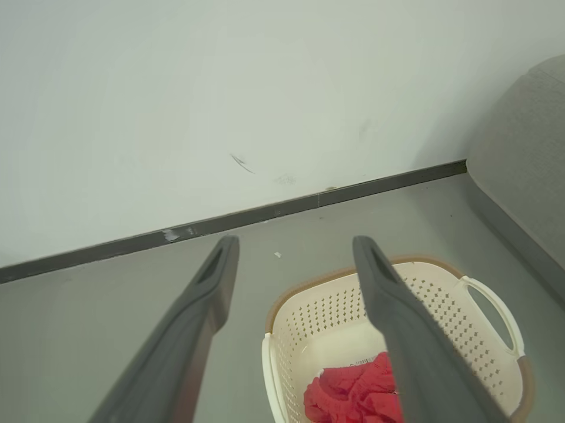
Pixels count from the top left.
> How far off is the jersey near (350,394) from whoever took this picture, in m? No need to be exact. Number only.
0.34
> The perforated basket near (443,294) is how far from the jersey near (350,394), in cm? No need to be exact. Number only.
20
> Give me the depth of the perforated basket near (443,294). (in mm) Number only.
401
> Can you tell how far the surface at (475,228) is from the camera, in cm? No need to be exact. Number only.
61
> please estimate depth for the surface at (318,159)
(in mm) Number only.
609
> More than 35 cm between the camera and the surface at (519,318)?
yes
